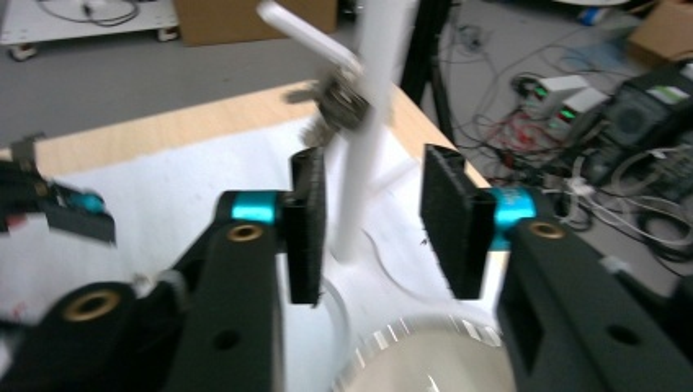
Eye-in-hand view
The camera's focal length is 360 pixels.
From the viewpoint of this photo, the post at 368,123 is 17.9 centimeters away.
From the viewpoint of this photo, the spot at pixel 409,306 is 27.6 centimeters away.
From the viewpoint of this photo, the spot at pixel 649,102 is 106.8 centimeters away.
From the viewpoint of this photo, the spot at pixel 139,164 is 36.3 centimeters away.
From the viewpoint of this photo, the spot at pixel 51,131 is 130.8 centimeters away.
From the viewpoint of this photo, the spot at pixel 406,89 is 132.9 centimeters away.
